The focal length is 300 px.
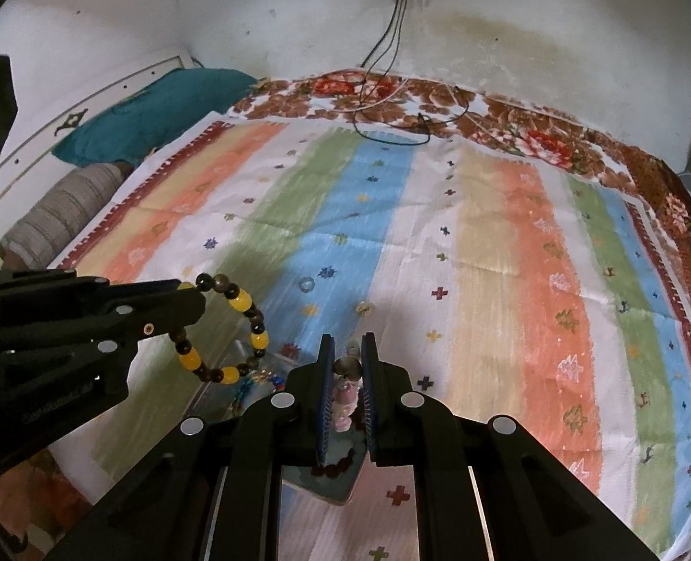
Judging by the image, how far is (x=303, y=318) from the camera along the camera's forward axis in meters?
0.330

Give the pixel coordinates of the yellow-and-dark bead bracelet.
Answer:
(231,328)

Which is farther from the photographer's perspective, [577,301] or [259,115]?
[259,115]

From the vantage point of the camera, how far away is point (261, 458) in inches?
2.29

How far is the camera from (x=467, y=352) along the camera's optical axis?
29.2cm

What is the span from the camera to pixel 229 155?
23.53 inches

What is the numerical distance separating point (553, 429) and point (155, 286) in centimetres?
36.2

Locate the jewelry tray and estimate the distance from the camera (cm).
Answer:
(339,488), 20.8 cm

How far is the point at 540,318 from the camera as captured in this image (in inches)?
12.32

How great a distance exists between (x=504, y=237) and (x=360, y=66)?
0.787 meters

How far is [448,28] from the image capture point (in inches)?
24.01

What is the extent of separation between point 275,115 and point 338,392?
0.841 meters

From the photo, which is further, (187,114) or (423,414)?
(187,114)

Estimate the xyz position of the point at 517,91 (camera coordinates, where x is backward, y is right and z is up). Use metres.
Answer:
(-0.677, 0.547, 0.603)

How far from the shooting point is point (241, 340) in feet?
1.001

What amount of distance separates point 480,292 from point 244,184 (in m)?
0.444

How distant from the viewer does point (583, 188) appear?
1.696 ft

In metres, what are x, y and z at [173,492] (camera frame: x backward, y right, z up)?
(-0.044, -0.038, -0.047)

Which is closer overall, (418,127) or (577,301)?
(577,301)
